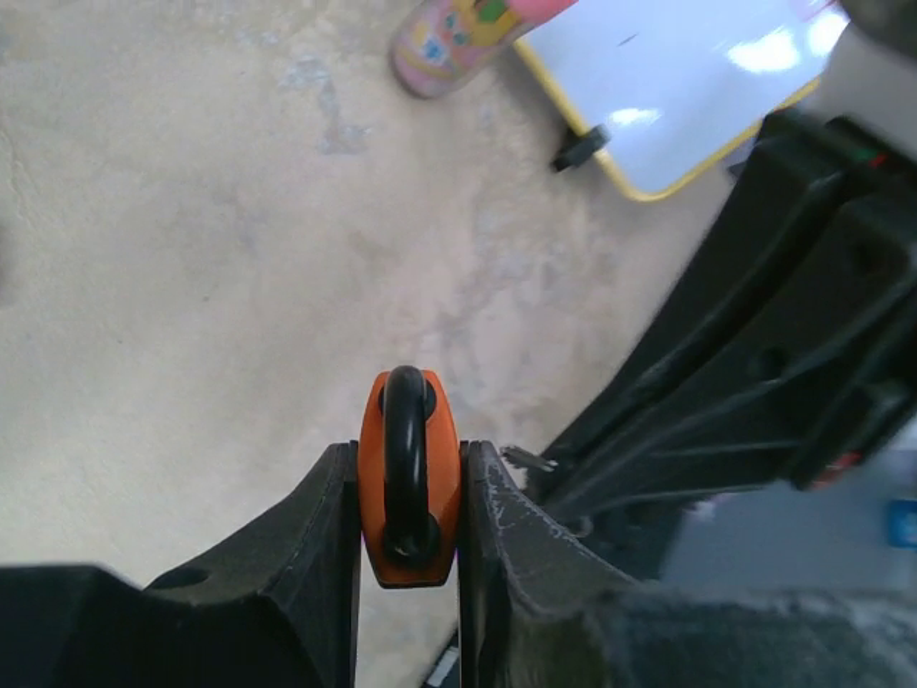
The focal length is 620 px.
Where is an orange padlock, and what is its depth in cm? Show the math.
Location: (409, 462)
Edge pixels: (409, 367), (409, 586)
Apparent size = 586 - 367 = 219 px
Physical size ≈ 4.2 cm
Distance from the camera = focal length × physical size / apparent size = 620 × 4.2 / 219 = 11.9 cm
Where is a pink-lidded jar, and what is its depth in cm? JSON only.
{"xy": [456, 32], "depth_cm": 31.7}
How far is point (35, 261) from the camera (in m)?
0.244
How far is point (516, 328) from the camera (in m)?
0.403
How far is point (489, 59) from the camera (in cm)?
33.2
